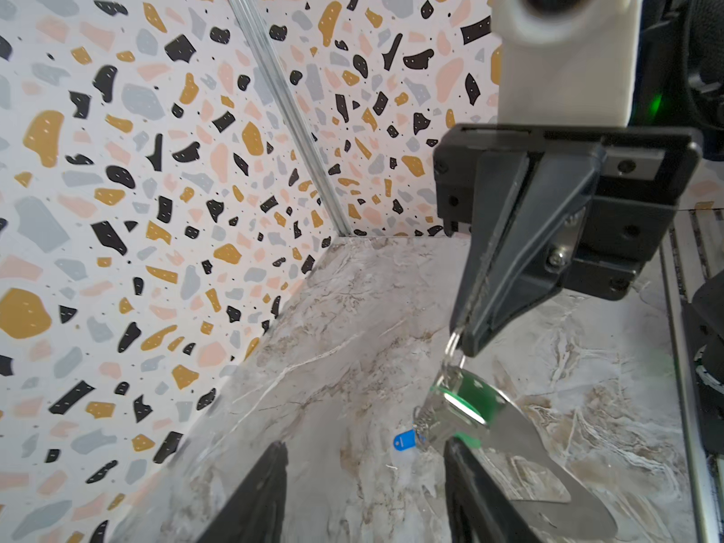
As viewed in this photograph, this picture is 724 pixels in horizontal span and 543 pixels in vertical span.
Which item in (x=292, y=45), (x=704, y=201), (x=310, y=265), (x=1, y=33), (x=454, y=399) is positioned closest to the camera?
(x=454, y=399)

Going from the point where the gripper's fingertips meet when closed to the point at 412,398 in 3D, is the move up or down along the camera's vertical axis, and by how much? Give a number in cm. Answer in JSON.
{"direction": "down", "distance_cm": 13.7}

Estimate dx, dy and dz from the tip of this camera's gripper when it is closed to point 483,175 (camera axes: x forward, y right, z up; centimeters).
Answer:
(4.3, 5.4, 9.4)

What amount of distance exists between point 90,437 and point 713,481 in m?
0.83

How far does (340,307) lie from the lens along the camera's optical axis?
2.292 feet

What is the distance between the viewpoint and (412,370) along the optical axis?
0.52 m

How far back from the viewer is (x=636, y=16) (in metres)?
0.10

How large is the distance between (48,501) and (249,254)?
50.2 centimetres

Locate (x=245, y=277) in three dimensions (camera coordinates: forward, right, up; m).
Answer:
(0.714, -0.273, -0.015)

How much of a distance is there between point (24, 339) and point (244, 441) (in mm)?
349

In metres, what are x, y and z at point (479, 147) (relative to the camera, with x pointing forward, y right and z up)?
(0.143, 0.055, 0.053)

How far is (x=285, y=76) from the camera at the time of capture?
74.1 centimetres

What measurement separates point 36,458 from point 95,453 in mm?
72

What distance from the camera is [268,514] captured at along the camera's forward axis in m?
0.07

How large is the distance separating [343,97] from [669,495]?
2.627 feet

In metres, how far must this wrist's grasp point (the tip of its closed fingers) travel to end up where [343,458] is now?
0.42

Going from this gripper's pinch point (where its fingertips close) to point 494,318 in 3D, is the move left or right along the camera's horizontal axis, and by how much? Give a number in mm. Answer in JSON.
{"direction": "right", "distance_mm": 54}

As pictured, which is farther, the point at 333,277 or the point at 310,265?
the point at 310,265

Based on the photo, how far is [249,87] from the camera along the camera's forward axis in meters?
0.70

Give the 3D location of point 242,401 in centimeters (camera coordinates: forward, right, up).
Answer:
(60.5, -24.2, -24.7)

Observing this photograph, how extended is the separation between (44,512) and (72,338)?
0.24m

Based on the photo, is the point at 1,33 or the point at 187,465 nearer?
the point at 1,33

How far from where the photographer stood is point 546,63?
0.12 m

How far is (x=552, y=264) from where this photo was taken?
5.66 inches

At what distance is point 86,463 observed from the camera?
48.4 centimetres

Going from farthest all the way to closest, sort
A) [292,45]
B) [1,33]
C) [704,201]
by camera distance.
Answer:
[292,45] → [704,201] → [1,33]

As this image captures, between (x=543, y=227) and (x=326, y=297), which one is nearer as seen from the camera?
(x=543, y=227)
